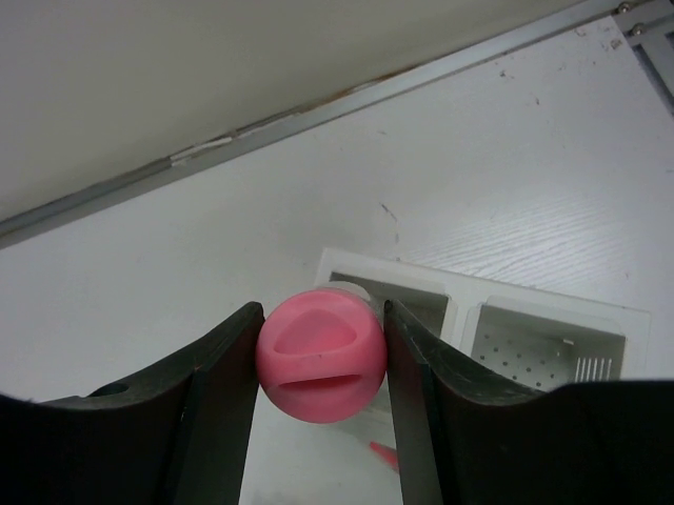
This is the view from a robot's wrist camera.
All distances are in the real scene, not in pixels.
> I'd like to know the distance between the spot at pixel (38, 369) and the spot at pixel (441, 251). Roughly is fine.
46 centimetres
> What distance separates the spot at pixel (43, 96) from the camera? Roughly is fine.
39 centimetres
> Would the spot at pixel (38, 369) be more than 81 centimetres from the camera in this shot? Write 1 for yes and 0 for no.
0
